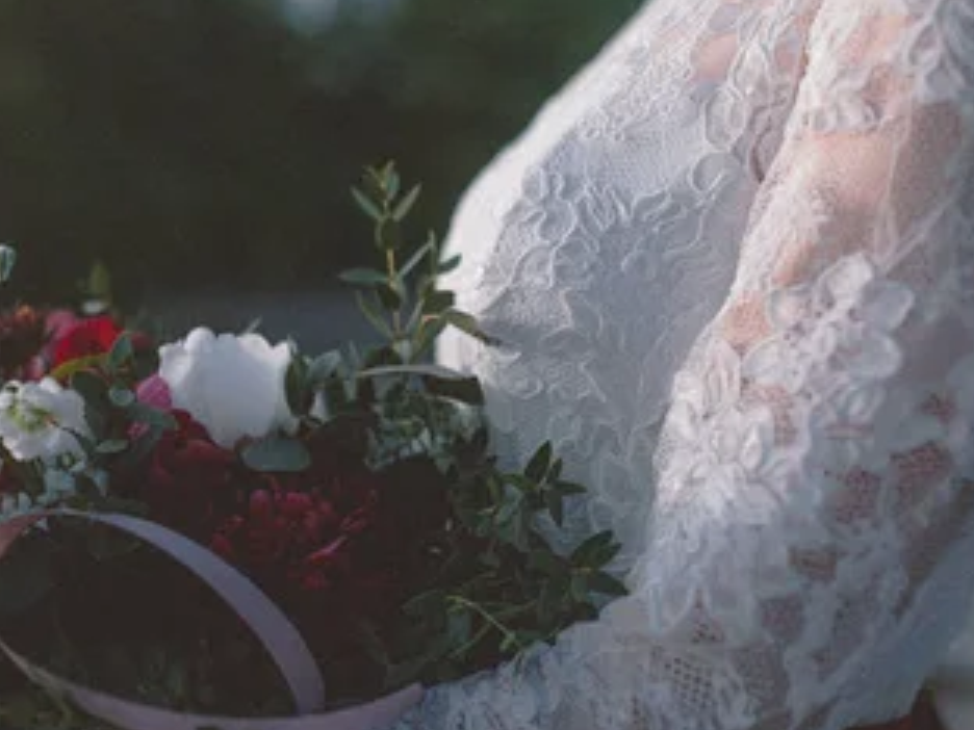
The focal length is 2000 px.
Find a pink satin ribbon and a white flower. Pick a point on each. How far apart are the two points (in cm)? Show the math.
Pink satin ribbon: pixel (257, 625), depth ≈ 72.0 cm
White flower: pixel (229, 385), depth ≈ 80.6 cm
Offset in the image plane ≈ 9.1 cm
Depth offset = 80.6 − 72.0 = 8.6 cm
Total distance = √(offset in the image plane² + depth offset²) = √(9.1² + 8.6²) = 12.5 cm
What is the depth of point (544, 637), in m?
0.759
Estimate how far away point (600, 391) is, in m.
0.810
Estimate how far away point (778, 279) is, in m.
0.712
